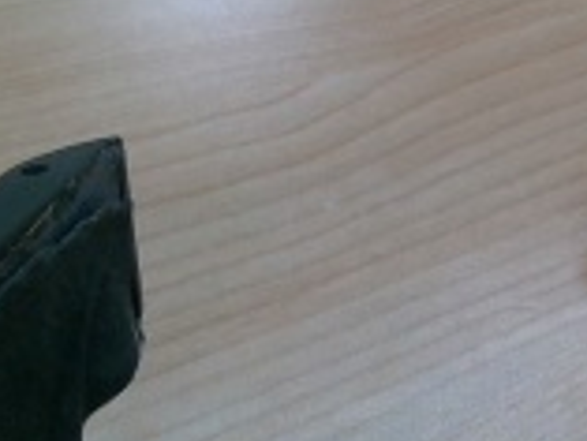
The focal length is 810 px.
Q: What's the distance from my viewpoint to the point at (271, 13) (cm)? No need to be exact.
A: Around 21 cm.
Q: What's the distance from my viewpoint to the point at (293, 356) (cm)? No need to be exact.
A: Around 15 cm.
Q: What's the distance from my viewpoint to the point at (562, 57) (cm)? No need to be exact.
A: Around 20 cm.
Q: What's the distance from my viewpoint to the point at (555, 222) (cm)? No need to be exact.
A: Around 17 cm.
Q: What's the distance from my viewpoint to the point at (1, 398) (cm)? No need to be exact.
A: Around 7 cm.
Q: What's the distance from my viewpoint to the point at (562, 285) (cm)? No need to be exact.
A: Around 16 cm.
